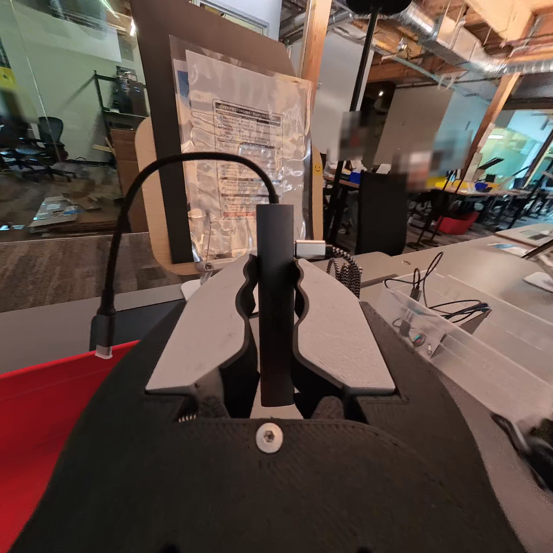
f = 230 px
depth to the surface at (233, 160):
5.1 in
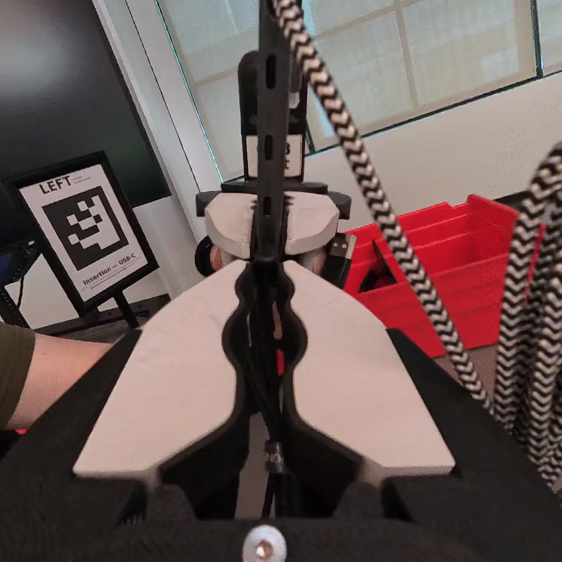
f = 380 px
depth to the surface at (151, 193):
56.0 in
